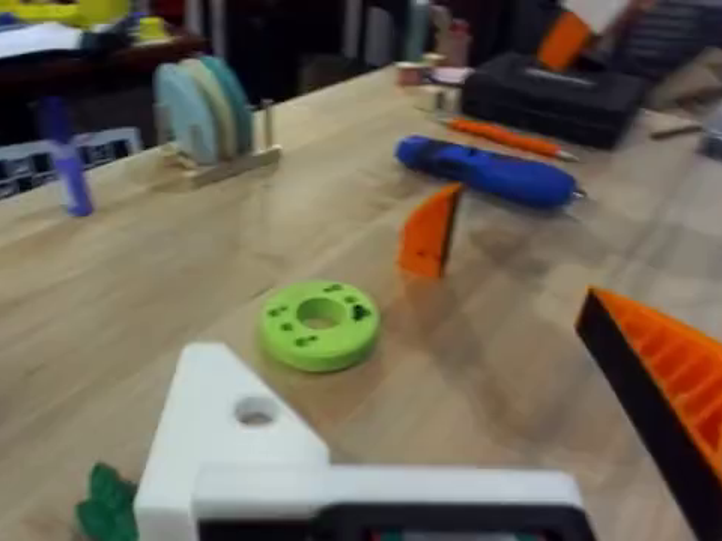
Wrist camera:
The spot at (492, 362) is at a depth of 16.0 in.
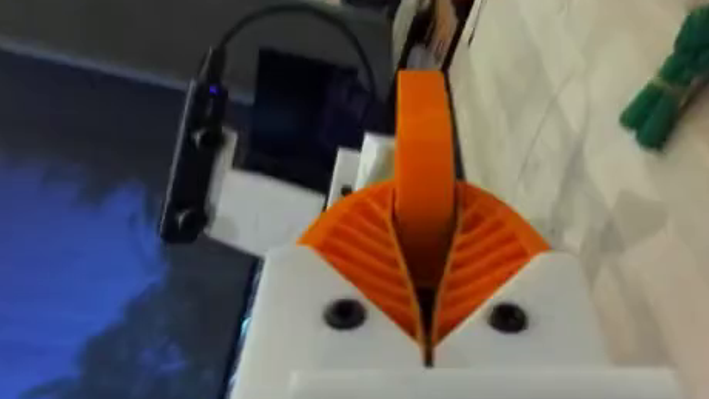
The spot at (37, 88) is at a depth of 109.9 in.
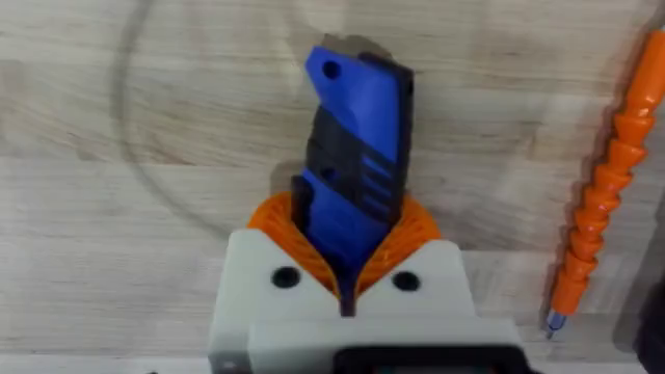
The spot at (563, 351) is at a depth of 10.3 in.
